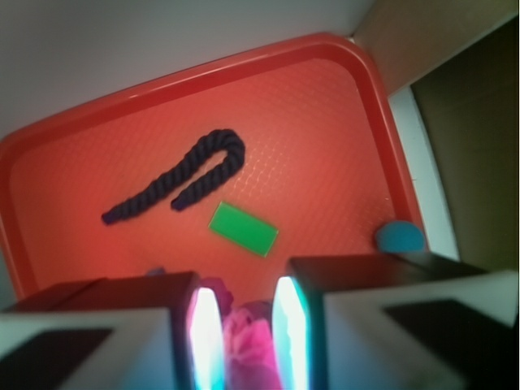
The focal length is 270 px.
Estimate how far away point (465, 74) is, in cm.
20.5
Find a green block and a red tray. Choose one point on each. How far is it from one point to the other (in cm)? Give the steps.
Green block: pixel (233, 223), depth ≈ 24.7 cm
Red tray: pixel (323, 175), depth ≈ 26.1 cm
Difference in the image plane ≈ 9.9 cm
Depth difference = 26.1 - 24.7 = 1.4 cm
Distance = √(difference in the image plane² + depth difference²) = √(9.9² + 1.4²) = 10.0 cm
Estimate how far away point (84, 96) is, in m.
0.24
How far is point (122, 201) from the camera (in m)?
0.26
